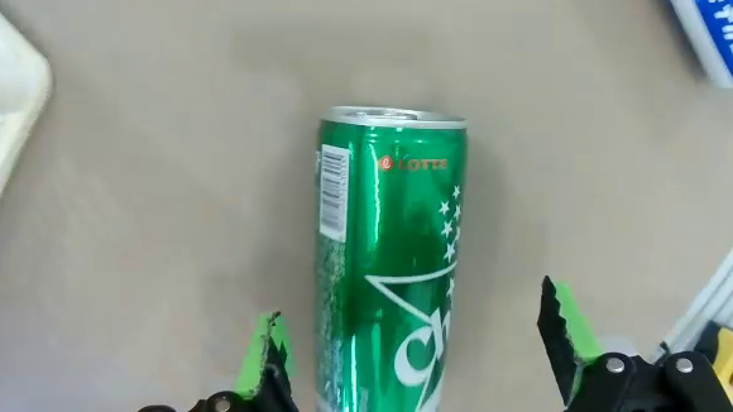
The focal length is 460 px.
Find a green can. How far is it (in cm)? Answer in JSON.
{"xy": [384, 277], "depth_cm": 14.2}
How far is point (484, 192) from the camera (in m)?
0.196
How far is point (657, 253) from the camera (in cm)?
21.9
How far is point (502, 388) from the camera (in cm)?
22.2
